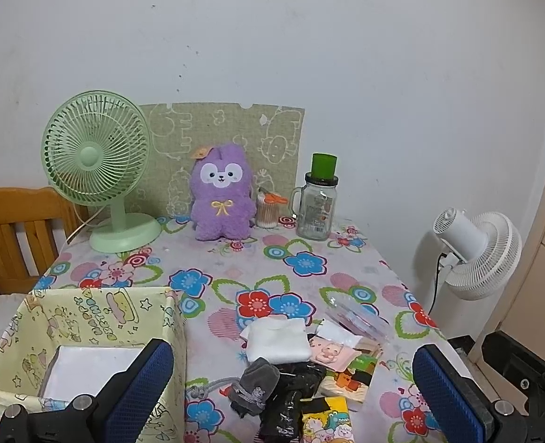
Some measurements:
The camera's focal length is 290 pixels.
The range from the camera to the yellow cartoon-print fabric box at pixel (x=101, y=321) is 280 millimeters.
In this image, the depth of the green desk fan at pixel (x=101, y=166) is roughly 427 millimeters.
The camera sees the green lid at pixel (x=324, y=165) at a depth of 586 millimeters.
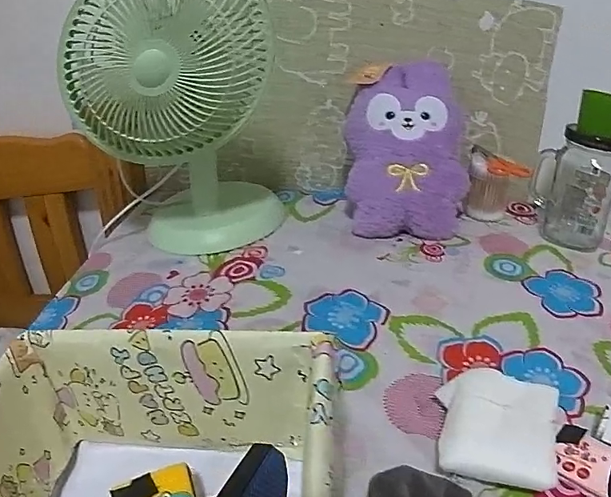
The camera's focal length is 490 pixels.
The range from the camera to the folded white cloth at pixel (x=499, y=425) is 269 millimeters.
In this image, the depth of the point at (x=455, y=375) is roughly 345 millimeters.
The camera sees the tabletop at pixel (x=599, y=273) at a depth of 464 millimeters.
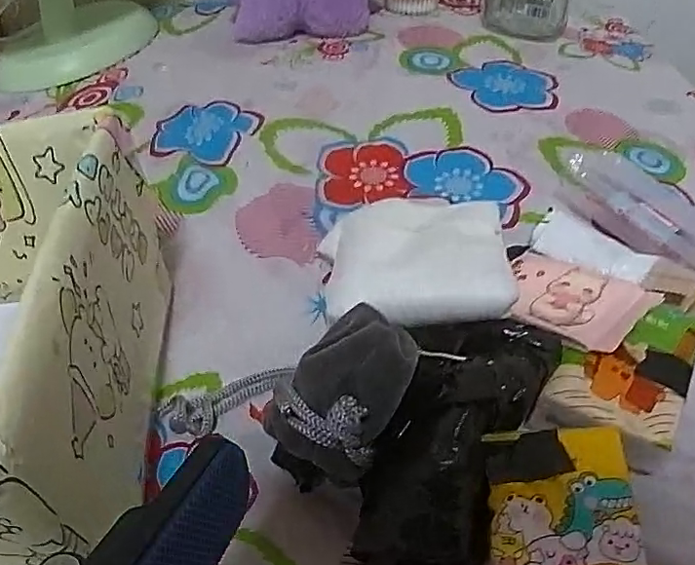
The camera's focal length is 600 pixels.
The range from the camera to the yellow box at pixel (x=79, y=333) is 160 millimeters.
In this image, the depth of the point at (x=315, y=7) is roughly 469 millimeters.
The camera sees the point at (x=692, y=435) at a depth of 205 millimeters.
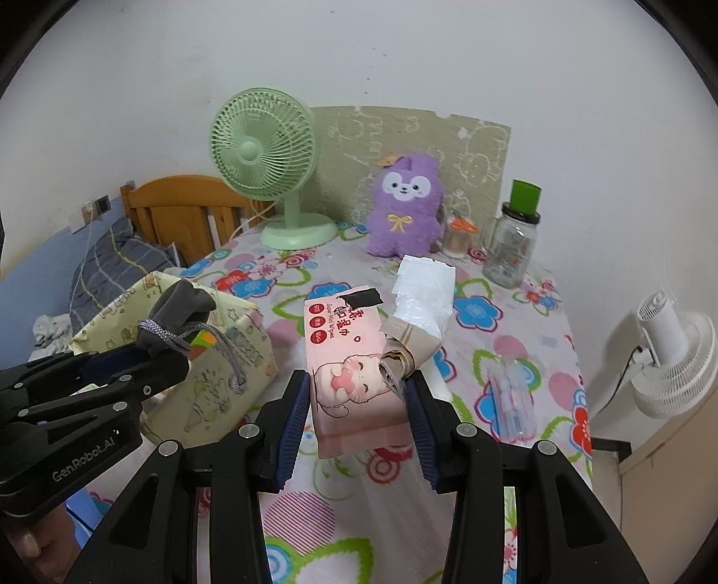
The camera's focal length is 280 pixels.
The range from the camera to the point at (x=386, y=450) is 230 millimeters.
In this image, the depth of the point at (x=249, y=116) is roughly 346 millimeters.
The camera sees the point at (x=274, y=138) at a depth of 364 millimeters.
